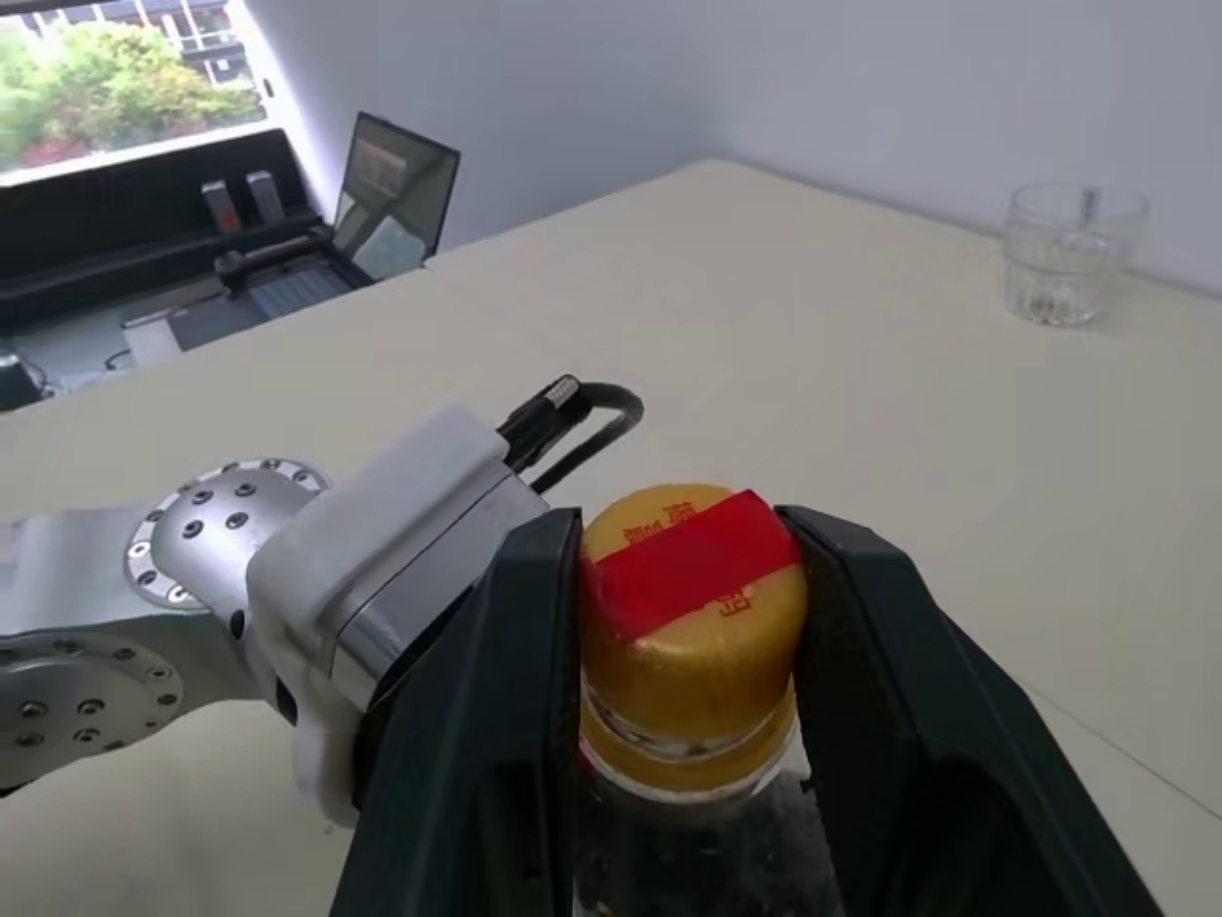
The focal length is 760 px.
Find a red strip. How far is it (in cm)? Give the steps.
Location: (697, 562)
Edge pixels: (598, 605), (782, 523)
Size in pixels = √((782 - 598)² + (605 - 523)²) = 201 px
True size ≈ 2.4 cm
Depth = focal length · true size / size in pixels = 760 · 2.4 / 201 = 9.1 cm
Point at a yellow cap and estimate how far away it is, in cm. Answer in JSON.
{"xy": [701, 679], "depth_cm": 8.0}
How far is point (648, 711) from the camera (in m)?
0.09
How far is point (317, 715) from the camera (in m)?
0.14
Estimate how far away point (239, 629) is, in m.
0.19
